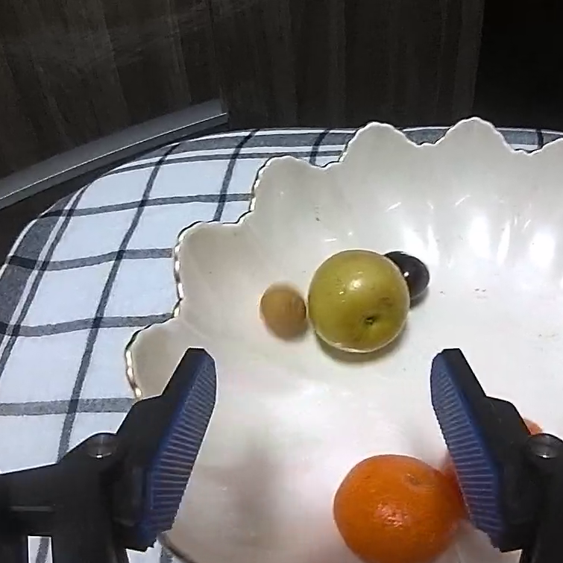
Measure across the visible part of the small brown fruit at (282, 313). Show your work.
Physical span ≈ 2.7 cm
Edge pixels: (280, 284), (285, 339)
Span in the image = √((285 - 280)² + (339 - 284)²) = 55 px
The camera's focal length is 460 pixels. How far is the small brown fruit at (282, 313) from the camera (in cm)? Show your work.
Distance = focal length · physical span / span in the image = 460 · 2.7 / 55 = 22.6 cm
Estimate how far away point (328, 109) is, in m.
0.644
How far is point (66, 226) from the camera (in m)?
0.306
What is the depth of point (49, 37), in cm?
39.4
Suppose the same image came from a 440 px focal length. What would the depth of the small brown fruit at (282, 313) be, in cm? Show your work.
Distance = focal length · physical span / span in the image = 440 · 2.7 / 55 = 21.6 cm
